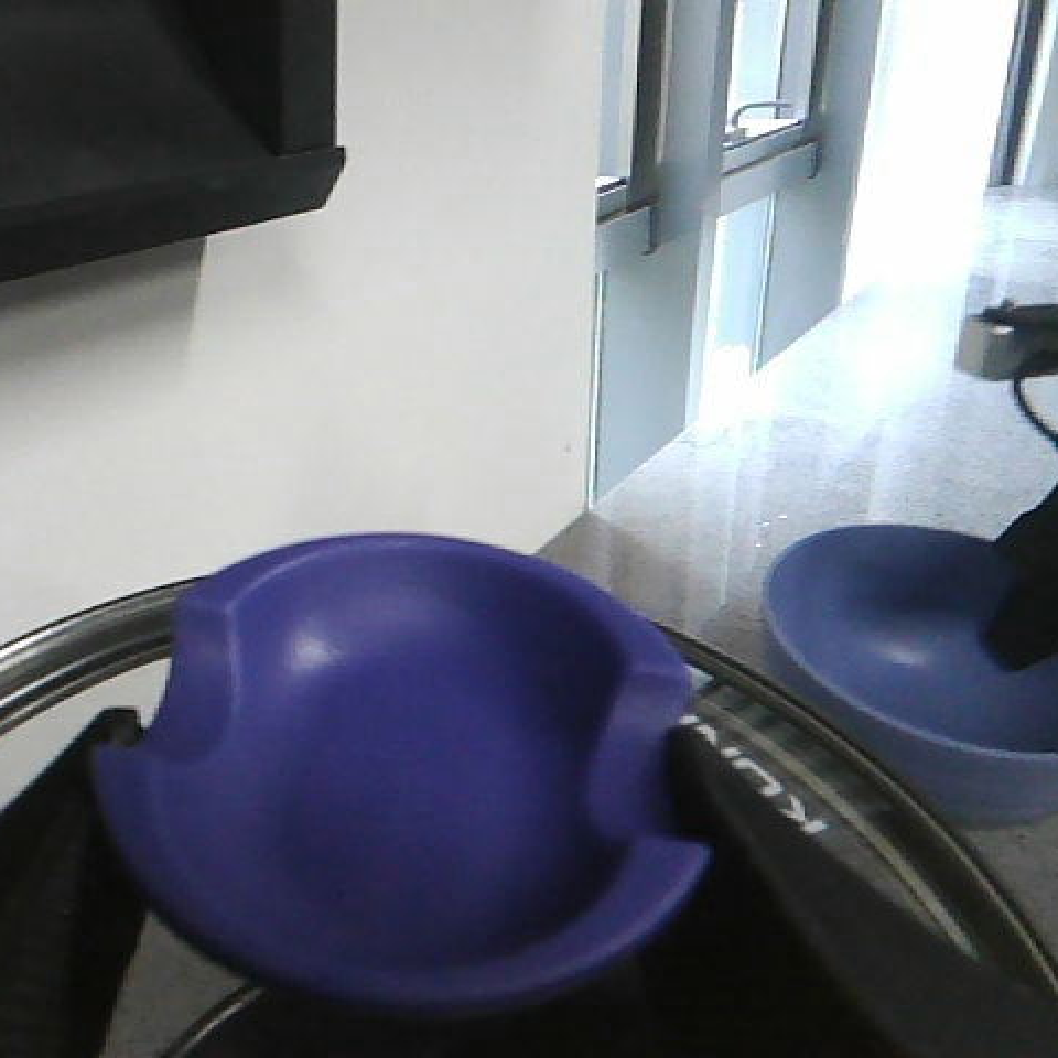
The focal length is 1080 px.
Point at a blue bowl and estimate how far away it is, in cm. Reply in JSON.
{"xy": [391, 799], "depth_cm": 10.9}
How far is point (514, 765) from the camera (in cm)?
11.1
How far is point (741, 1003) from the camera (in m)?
0.099
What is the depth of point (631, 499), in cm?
87.1
